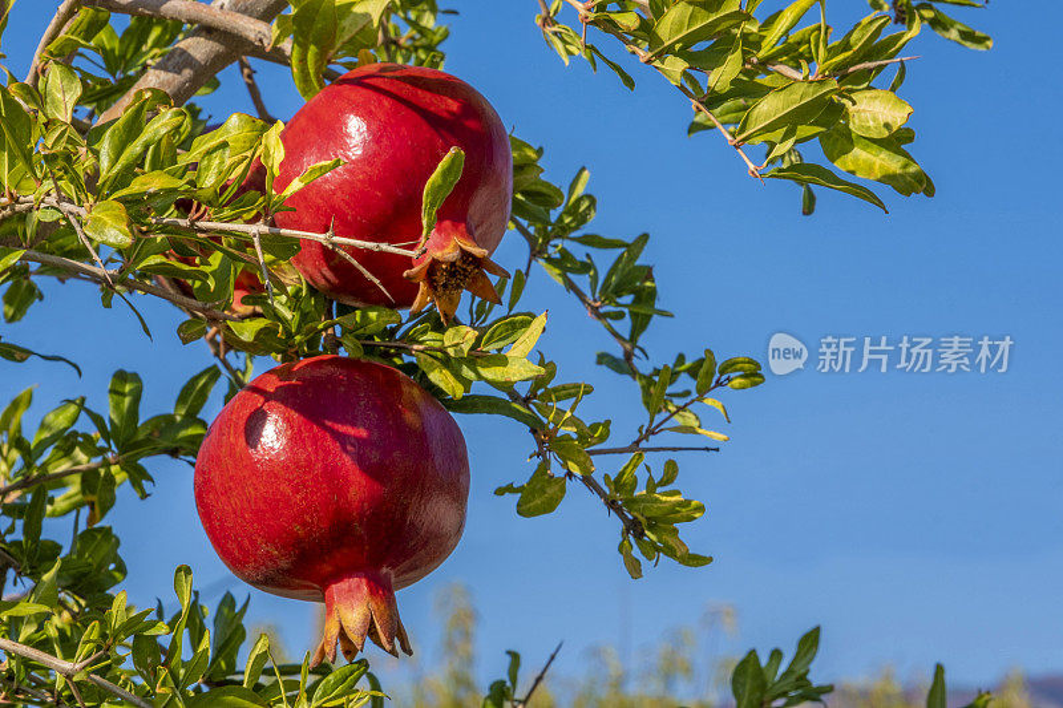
direct distance the green leaf near (825, 181)–the red pomegranate near (334, 492): 21 centimetres
the green leaf near (825, 181) z distance from camera: 62 centimetres
the pomegranate calyx near (453, 275) depth: 59 centimetres
real distance the thin twig near (281, 231) to the pomegranate calyx near (453, 275): 6 centimetres
sensor-to-red pomegranate near (334, 492) distance: 58 centimetres
